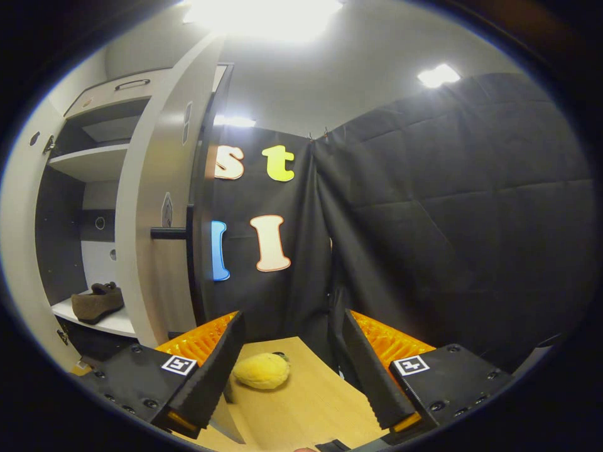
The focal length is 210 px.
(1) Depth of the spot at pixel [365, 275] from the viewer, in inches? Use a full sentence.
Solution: The z-distance from the camera to the spot at pixel [365, 275] is 36.0 inches.
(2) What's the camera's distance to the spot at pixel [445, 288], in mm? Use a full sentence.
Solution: The spot at pixel [445, 288] has a depth from the camera of 582 millimetres.
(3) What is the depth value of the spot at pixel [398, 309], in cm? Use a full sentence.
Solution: The spot at pixel [398, 309] is at a depth of 75.3 centimetres.
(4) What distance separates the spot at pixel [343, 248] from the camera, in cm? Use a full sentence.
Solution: The spot at pixel [343, 248] has a depth from the camera of 102.3 centimetres.
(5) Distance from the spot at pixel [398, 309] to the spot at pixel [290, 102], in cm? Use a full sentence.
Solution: The estimated distance from the spot at pixel [398, 309] to the spot at pixel [290, 102] is 165.9 centimetres.
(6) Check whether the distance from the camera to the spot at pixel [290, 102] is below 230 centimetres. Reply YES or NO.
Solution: YES
